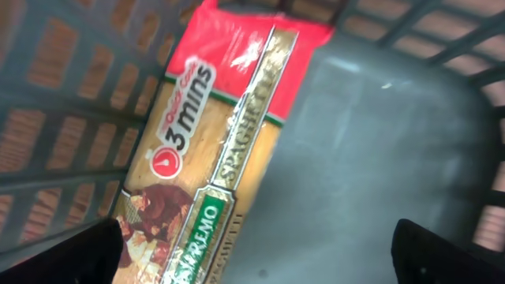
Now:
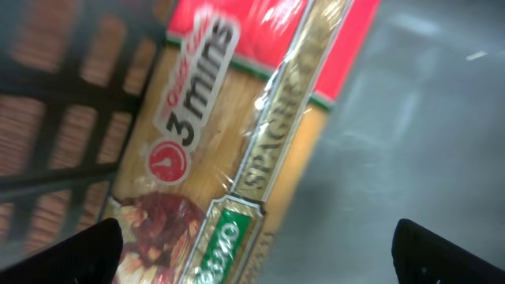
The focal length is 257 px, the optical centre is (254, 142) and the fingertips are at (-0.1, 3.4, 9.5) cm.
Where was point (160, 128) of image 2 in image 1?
[161, 139]
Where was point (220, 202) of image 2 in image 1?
[203, 190]
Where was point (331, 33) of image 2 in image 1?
[278, 73]
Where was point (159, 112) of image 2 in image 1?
[160, 127]
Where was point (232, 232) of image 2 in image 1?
[212, 212]
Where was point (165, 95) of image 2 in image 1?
[164, 115]
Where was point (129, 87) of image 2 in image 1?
[137, 109]
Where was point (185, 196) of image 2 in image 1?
[178, 186]
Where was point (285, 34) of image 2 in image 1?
[246, 75]
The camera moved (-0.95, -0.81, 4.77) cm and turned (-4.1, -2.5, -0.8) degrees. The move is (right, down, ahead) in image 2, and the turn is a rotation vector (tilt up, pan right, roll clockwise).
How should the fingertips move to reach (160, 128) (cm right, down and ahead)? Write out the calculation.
In image 1: (161, 139)
Lens distortion: small
Without the rotation = (161, 139) rotated by (4.1, 2.5, 0.8) degrees = (173, 120)
Shift in x = 173 - 160 = 13 px
Pixels from centre = 173 - 254 = -81 px
Depth = (focal length · move right - pixels from centre · move ahead) / shift = (257 · (-0.95) - (-81) · 4.77) / 13 = (-244.15 - (-386.37)) / 13 = 142.22 / 13 = 10.9 cm
Right of the camera = (x - centre x) · depth / focal length = (160 - 254) · 10.9 / 257 = -4.0 cm
Down from the camera = (y - centre y) · depth / focal length = (128 - 142) · 10.9 / 257 = -0.6 cm
From the fingertips = (right, down, depth) - fingertips = (-4.0, -0.6, 10.9) - (-0.1, 3.4, 9.5) = (-3.9, -4.0, 1.4) cm
If I closed now, would that point be between the fingertips? no
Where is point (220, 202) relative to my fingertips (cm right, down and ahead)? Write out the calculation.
In image 1: (203, 190)
Lens distortion: small
Without the rotation = (203, 190) rotated by (4.1, 2.5, 0.8) degrees = (215, 170)
Shift in y = 170 - 202 = -32 px
Pixels from centre = 170 - 142 = 28 px
Depth = (focal length · move down - pixels from centre · move ahead) / shift = (257 · (-0.81) - 28 · 4.77) / (-32) = (-208.17 - 133.56) / (-32) = -341.73 / (-32) = 10.7 cm
Right of the camera = (x - centre x) · depth / focal length = (220 - 254) · 10.7 / 257 = -1.4 cm
Down from the camera = (y - centre y) · depth / focal length = (202 - 142) · 10.7 / 257 = 2.5 cm
From the fingertips = (right, down, depth) - fingertips = (-1.4, 2.5, 10.7) - (-0.1, 3.4, 9.5) = (-1.3, -0.9, 1.2) cm
If I closed now, would that point be between the fingertips? maybe
